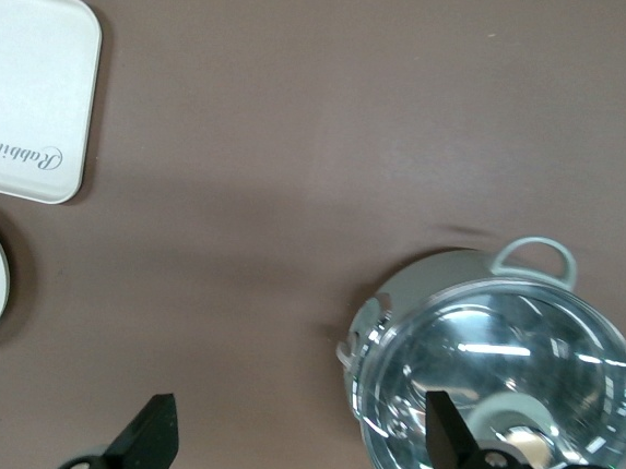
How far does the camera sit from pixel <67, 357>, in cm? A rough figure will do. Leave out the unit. 52
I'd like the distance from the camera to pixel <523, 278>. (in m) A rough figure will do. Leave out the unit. 0.35
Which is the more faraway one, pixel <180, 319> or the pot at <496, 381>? pixel <180, 319>
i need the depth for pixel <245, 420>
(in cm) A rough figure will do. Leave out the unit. 51
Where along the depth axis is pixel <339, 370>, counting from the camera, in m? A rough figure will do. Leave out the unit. 0.50
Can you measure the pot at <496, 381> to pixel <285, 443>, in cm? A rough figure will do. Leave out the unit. 26
